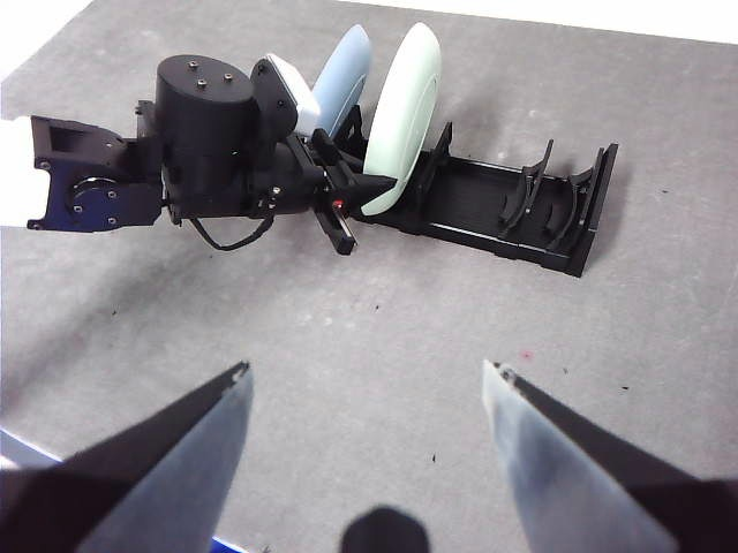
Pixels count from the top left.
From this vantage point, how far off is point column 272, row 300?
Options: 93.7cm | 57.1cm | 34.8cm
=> 57.1cm
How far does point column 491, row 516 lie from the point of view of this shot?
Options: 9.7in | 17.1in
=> 17.1in
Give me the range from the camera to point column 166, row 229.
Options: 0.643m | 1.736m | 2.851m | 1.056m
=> 0.643m
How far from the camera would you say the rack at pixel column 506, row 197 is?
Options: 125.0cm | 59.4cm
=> 59.4cm
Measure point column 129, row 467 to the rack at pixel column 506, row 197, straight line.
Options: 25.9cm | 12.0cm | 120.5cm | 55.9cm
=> 55.9cm
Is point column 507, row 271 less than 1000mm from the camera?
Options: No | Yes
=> Yes
